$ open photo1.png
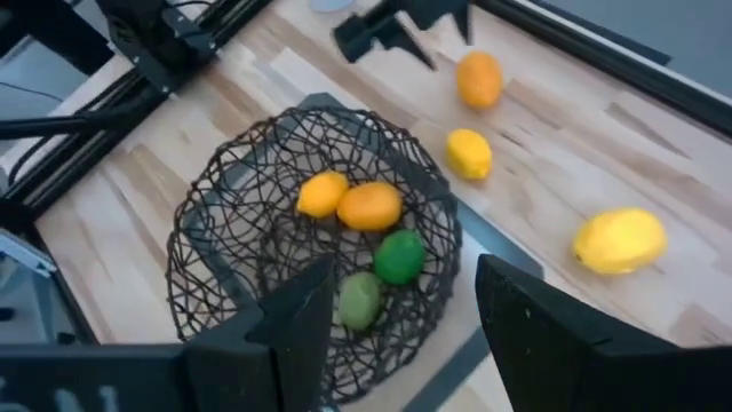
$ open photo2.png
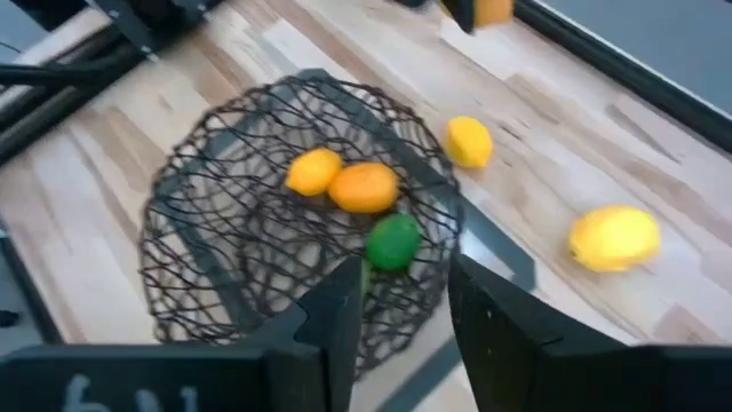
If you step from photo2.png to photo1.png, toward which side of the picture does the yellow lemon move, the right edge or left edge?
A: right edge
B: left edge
B
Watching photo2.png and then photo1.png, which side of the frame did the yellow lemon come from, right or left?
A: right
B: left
A
